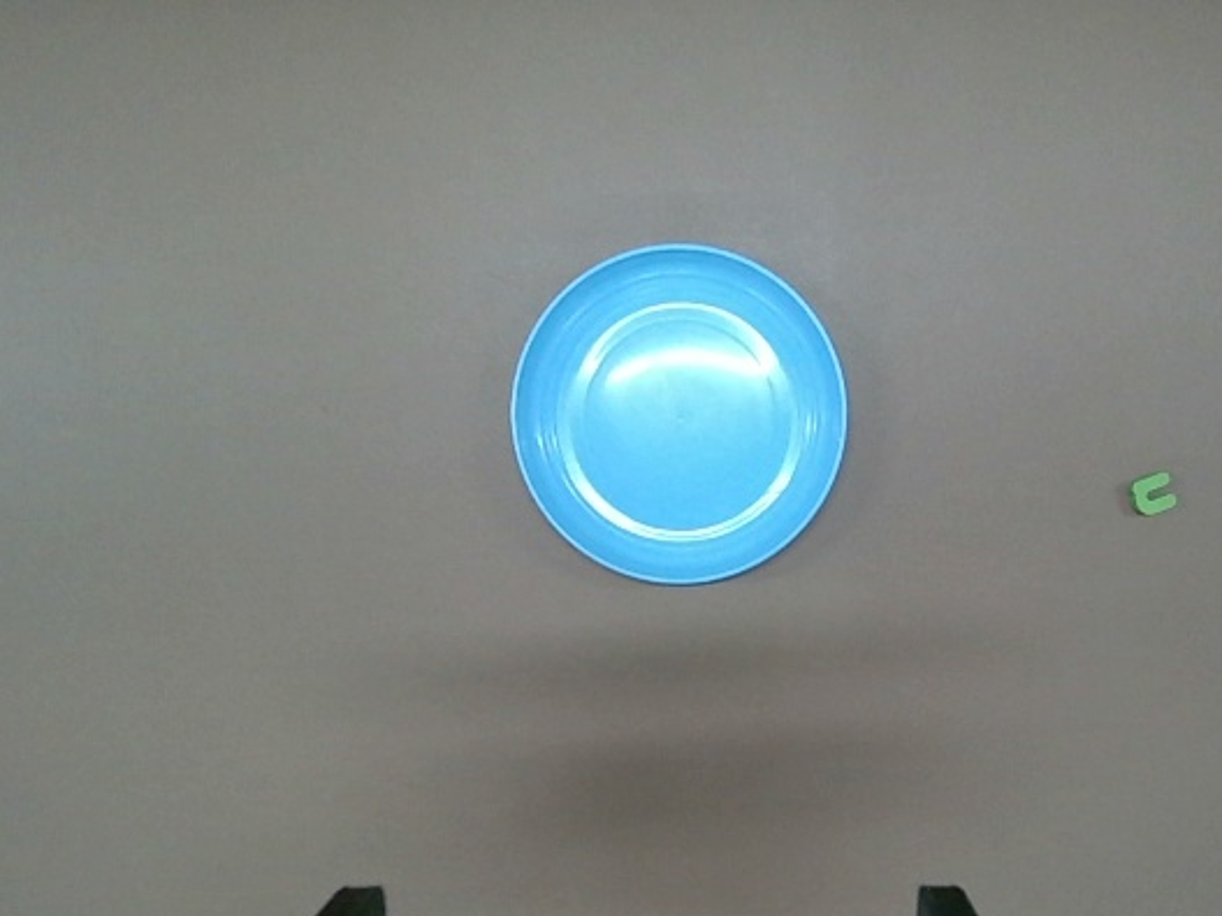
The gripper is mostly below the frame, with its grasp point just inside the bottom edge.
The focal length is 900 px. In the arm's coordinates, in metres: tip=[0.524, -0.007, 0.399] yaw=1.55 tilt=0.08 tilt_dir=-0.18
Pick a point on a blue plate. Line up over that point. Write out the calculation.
Blue plate: pixel (682, 411)
Spot straight below the gripper: (703, 561)
Offset right in the picture: about -0.011 m
Offset up in the picture: about 0.090 m
Picture right, in the arm's axes = (cos(yaw), sin(yaw)) = (cos(1.55), sin(1.55)) = (0.021, 1.000)
Picture up, in the arm's axes = (-sin(yaw), cos(yaw)) = (-1.000, 0.021)
Move = offset right * picture right + offset up * picture up = -0.011 * (0.021, 1.000) + 0.090 * (-1.000, 0.021) = (-0.090, -0.009) m
Goal = tip + move = (0.524, -0.007) + (-0.090, -0.009) = (0.434, -0.016) m
Distance to move = sqrt((-0.090)^2 + (-0.009)^2) = 0.090 m
Lined up before moving (within 0.02 m)? 0.090 >= 0.02, so no
